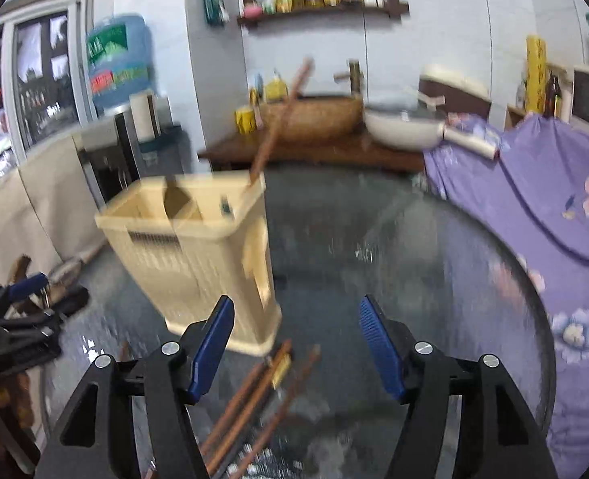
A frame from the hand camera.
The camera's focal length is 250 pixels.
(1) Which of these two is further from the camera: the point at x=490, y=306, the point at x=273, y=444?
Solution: My answer is the point at x=490, y=306.
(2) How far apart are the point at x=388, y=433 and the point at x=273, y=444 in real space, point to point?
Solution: Roughly 9.8 centimeters in a straight line.
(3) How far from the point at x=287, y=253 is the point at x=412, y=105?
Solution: Estimated: 67.9 centimeters.
